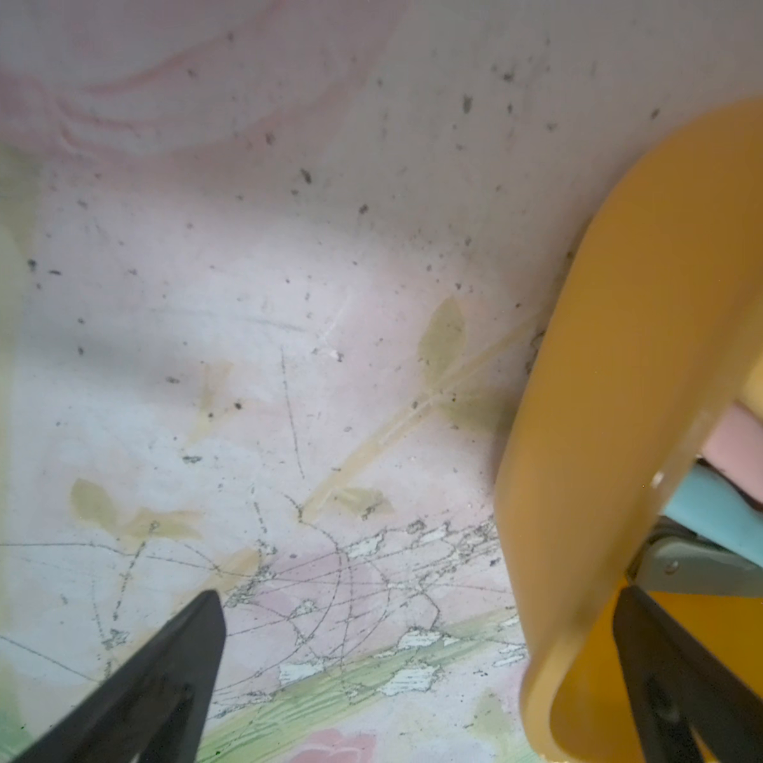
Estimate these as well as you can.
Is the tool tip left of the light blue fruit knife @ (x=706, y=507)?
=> Yes.
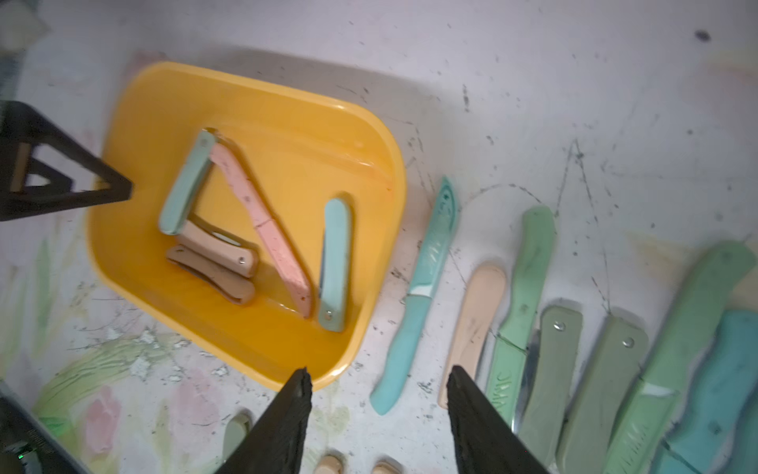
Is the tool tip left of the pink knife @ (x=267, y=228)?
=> No.
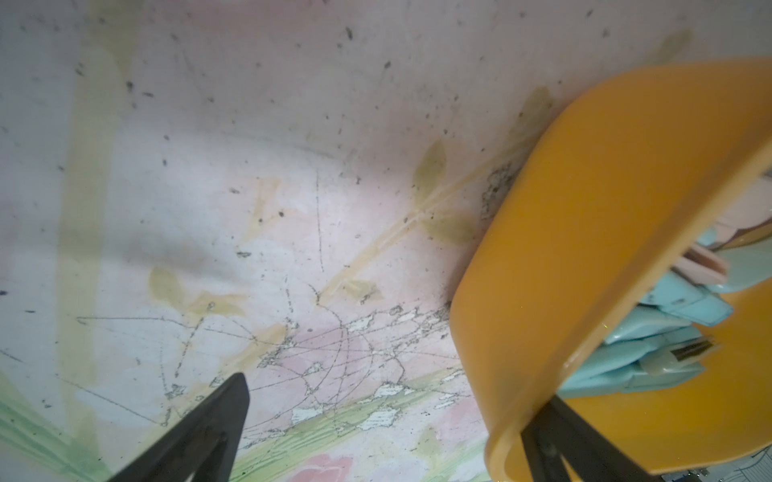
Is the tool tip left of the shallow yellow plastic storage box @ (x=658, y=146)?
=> Yes.
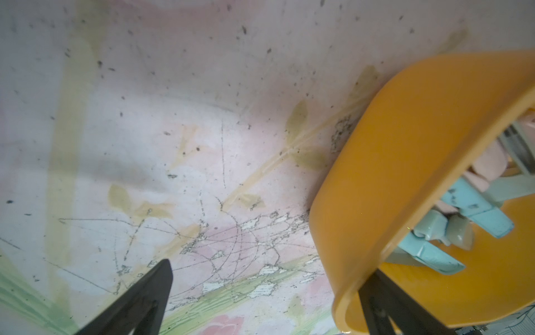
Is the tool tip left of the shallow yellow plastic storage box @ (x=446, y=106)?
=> Yes.
